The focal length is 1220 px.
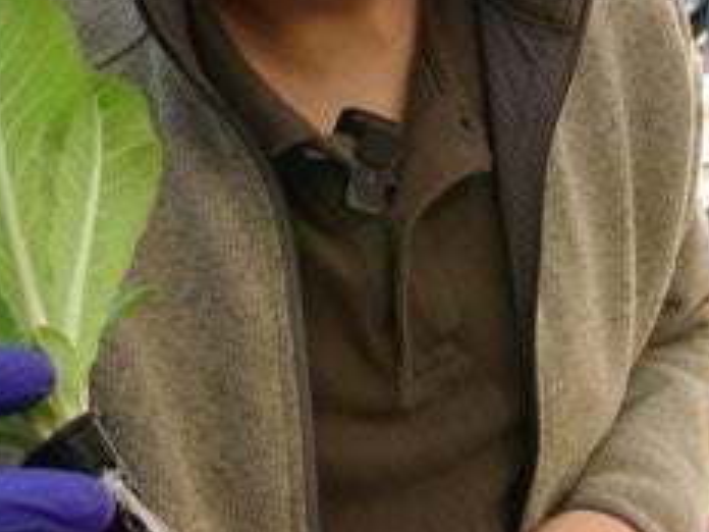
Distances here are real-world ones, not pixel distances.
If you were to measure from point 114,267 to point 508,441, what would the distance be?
349 mm

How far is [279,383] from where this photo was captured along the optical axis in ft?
2.60

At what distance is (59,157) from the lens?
68 centimetres

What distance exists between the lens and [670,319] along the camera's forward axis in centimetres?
113

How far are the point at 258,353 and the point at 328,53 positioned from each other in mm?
272

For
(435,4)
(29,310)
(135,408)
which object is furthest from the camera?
(435,4)

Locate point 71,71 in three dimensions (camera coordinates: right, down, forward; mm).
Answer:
(-158, -108, 671)

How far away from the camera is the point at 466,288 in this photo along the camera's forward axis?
35.3 inches

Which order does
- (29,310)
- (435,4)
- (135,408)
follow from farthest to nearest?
(435,4), (135,408), (29,310)

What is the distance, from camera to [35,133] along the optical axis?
66cm

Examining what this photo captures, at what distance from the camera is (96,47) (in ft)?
2.81

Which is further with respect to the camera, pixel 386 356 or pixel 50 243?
pixel 386 356

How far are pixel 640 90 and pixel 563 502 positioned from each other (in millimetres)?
354

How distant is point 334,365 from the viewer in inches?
33.5

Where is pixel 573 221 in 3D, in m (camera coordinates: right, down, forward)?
(0.16, -0.03, 0.91)

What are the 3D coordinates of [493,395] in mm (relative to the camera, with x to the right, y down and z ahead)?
(100, 94, 894)

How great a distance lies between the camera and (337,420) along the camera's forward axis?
33.4 inches

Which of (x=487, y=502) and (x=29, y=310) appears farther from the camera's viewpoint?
(x=487, y=502)

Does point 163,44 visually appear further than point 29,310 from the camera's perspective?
Yes

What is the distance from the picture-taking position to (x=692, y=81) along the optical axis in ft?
3.45

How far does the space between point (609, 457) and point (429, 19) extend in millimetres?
375

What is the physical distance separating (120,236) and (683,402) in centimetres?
53

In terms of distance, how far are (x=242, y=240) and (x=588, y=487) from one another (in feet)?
1.01
